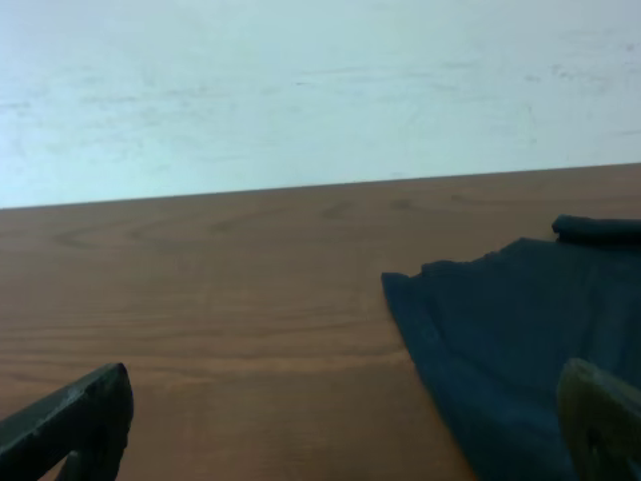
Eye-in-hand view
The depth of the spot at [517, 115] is 554 millimeters.
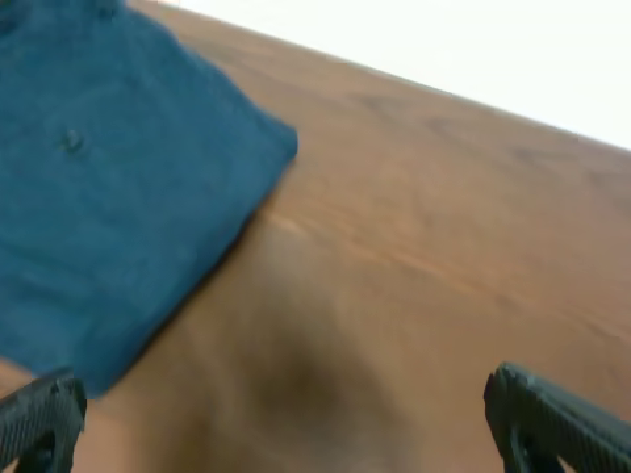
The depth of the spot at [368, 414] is 274 millimeters.
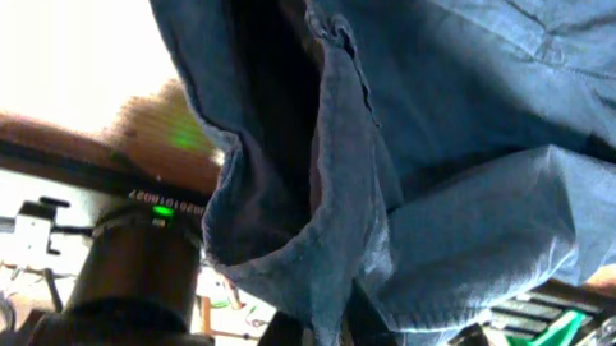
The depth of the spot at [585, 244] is 316 millimeters.
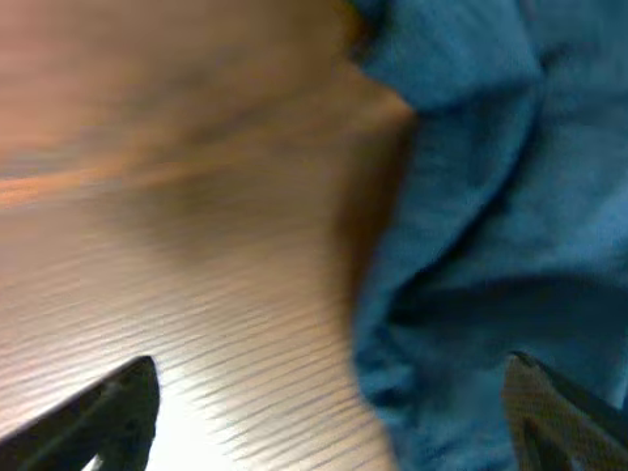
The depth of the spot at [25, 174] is 159 millimeters.
